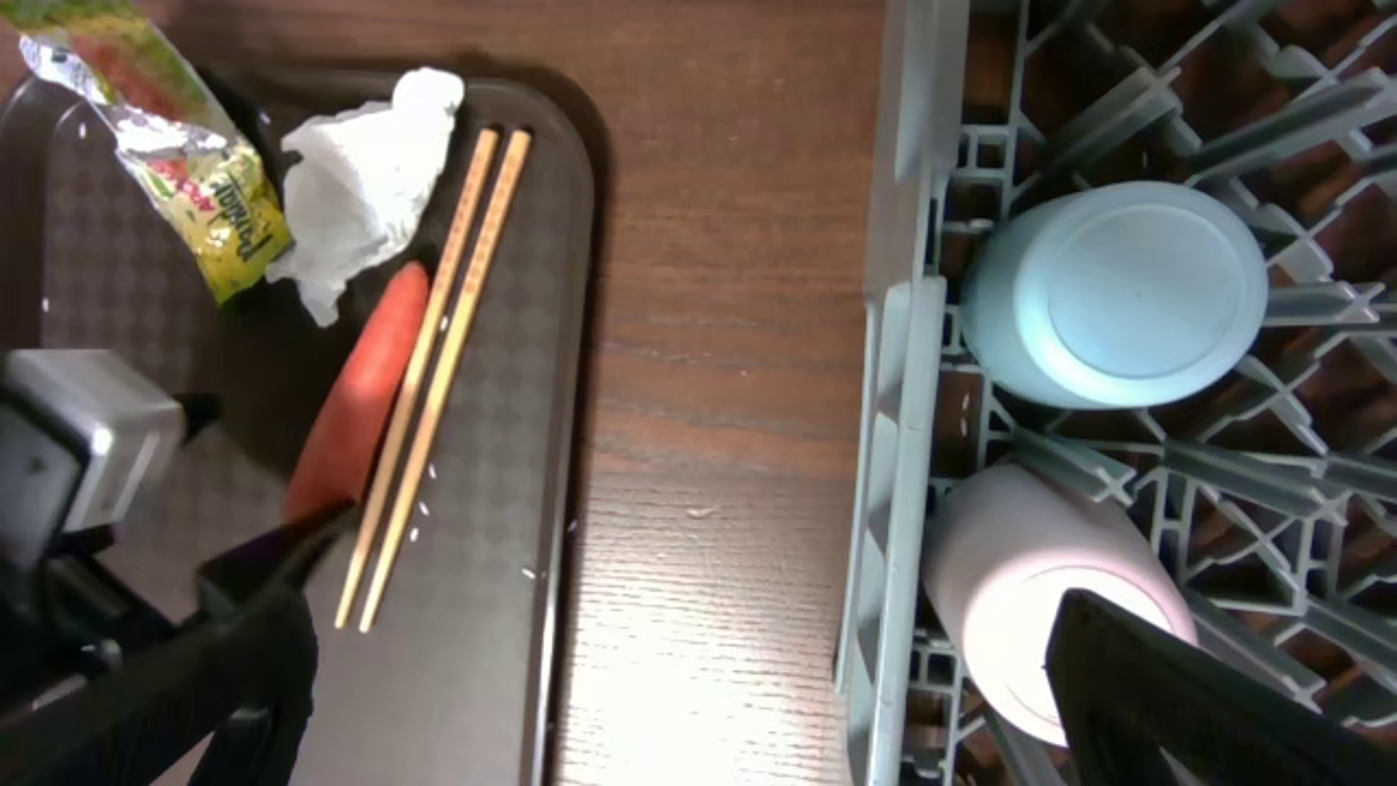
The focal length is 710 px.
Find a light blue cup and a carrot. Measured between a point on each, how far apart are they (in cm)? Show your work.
Light blue cup: at (1114, 304), depth ≈ 17.5 cm
Carrot: at (341, 444), depth ≈ 30.9 cm
Offset in the image plane ≈ 26.3 cm
Depth offset = 30.9 - 17.5 = 13.4 cm
Straight-line distance = √(offset in the image plane² + depth offset²) = √(26.3² + 13.4²) = 29.5 cm
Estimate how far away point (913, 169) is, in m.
0.20
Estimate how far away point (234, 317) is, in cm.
33.4
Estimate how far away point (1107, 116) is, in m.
0.20
